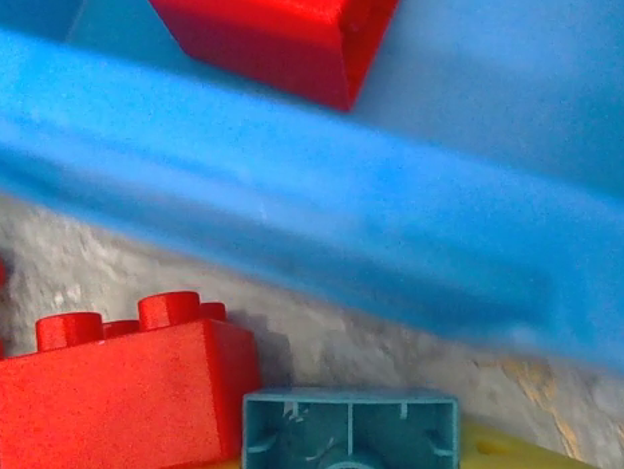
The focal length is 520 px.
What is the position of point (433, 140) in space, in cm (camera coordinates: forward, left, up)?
(10.5, -2.4, 1.9)

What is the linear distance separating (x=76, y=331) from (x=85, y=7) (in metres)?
0.081

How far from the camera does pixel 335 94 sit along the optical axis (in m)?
0.102

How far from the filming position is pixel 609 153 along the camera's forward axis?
0.324 feet

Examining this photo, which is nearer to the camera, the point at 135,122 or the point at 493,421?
the point at 135,122

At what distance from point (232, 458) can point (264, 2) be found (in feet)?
0.219

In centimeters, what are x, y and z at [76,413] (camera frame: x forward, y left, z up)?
(7.1, 3.2, -2.4)

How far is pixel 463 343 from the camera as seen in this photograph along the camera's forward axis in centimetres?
9.7

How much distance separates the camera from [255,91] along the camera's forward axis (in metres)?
0.112

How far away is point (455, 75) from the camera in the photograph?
107 millimetres

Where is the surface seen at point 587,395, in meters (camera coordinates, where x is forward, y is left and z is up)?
(0.092, -0.051, -0.030)

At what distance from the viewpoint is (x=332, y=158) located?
51 millimetres

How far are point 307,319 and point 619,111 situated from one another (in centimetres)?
7.4

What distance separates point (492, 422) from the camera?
0.094 meters

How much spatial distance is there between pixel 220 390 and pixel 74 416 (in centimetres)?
2.0

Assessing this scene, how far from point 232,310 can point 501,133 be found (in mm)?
64

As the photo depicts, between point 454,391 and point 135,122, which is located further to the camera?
point 454,391

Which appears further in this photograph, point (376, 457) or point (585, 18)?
point (585, 18)

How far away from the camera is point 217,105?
0.175 feet

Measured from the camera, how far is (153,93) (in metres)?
0.055

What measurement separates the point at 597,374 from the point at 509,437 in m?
0.025
